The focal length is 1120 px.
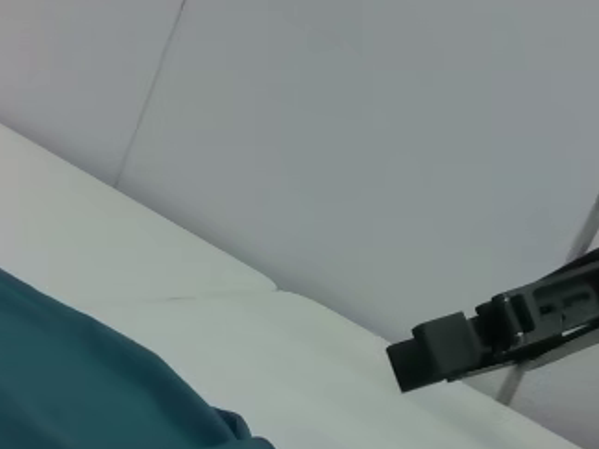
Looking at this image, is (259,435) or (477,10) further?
(477,10)

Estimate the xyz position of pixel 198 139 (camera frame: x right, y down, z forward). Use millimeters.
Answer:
(-85, -71, 945)

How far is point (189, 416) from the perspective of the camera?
20.90 inches

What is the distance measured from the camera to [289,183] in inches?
35.84

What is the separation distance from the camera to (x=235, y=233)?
93.2 cm

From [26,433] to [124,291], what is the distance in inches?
10.18

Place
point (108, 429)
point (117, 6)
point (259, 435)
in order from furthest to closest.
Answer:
point (117, 6) > point (259, 435) > point (108, 429)

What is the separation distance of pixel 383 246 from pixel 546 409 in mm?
172

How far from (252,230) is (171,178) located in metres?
0.090

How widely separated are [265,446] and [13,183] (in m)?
0.410

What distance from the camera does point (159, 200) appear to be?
3.160 feet

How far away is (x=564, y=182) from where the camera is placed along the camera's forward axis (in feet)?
2.691

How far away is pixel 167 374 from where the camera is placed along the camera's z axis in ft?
1.829

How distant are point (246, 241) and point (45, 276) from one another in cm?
27.9

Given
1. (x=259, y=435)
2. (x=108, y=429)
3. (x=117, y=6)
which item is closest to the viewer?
(x=108, y=429)

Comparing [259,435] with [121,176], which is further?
[121,176]

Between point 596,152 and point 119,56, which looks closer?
point 596,152

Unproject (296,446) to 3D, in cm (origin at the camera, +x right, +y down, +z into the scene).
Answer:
(-0.1, 11.5, 57.9)

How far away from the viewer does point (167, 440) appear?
0.508 m

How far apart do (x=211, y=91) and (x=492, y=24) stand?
9.35 inches

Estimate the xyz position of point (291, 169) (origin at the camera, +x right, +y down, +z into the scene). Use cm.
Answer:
(-0.7, -4.5, 90.9)

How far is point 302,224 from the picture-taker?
2.971 feet

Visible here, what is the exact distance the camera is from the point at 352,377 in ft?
2.418
